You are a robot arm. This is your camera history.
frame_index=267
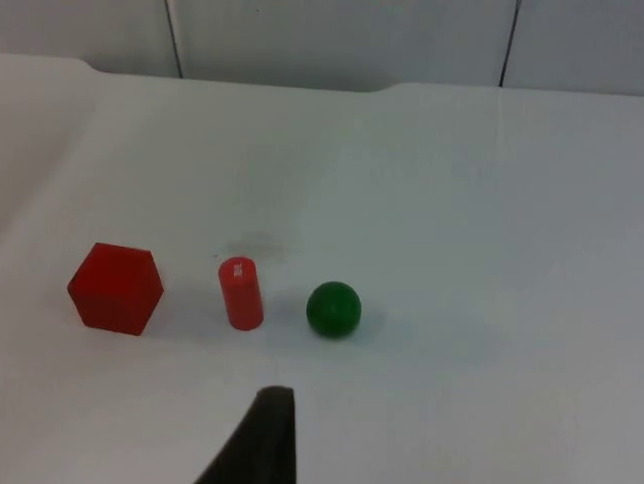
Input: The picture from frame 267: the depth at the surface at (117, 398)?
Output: 17.9 inches
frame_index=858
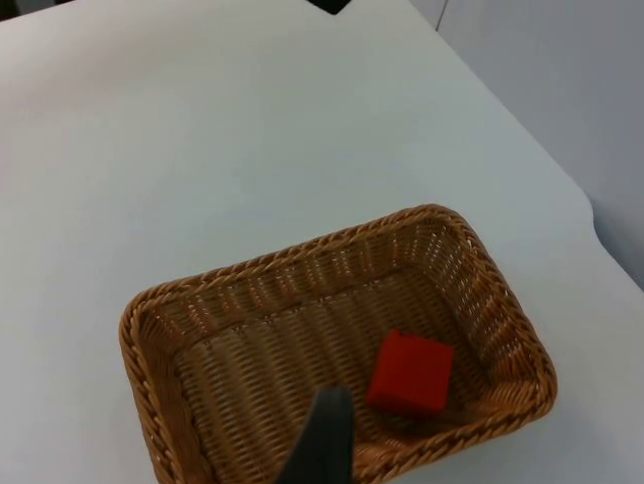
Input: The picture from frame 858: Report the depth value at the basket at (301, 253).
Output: 19.2 inches
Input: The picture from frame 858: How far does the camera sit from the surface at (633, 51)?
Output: 20.7 inches
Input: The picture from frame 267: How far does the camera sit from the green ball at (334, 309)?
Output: 18.5 inches
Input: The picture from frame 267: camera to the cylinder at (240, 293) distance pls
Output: 18.4 inches
